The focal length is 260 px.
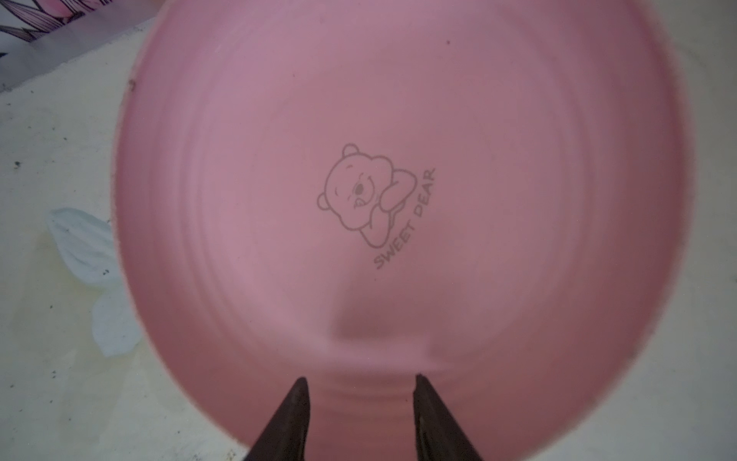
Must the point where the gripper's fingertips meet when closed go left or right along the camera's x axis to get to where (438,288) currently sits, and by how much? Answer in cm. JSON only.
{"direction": "right", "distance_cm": 3.5}

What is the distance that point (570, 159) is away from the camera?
99 mm

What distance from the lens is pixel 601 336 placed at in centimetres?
8.5

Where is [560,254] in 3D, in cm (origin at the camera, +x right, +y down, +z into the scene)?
(7.7, 0.4, 10.0)

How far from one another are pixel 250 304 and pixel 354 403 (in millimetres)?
64

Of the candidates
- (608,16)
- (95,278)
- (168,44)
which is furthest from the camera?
(95,278)

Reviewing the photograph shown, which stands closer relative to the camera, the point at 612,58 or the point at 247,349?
the point at 612,58

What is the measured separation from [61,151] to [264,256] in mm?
132

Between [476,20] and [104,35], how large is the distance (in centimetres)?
20.3

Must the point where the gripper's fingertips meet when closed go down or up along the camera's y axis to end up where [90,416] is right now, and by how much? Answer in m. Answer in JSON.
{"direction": "down", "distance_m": 0.037}

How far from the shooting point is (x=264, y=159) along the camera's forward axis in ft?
0.401

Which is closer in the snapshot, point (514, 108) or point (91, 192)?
point (514, 108)

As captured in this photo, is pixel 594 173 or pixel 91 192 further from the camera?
pixel 91 192

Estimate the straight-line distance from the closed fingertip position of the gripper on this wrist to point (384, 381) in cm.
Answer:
2.2

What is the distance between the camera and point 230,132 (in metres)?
0.120

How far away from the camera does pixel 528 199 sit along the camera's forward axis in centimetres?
10.5

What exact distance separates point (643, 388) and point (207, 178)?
0.204 m

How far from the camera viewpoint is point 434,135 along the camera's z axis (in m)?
0.113

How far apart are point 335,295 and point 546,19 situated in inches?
5.10

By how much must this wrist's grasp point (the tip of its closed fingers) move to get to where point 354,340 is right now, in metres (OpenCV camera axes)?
(-0.002, -0.009, 0.024)

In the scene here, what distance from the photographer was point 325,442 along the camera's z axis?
0.326 ft

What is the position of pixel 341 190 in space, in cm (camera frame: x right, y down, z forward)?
(-0.9, -2.3, 12.0)

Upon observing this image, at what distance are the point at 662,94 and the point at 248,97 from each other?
151mm

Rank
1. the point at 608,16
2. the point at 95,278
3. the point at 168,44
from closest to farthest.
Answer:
the point at 608,16 → the point at 168,44 → the point at 95,278

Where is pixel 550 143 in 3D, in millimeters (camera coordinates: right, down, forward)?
(74, -37, 101)

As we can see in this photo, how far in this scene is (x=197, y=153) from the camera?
0.120 metres

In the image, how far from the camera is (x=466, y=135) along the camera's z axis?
11.0 centimetres
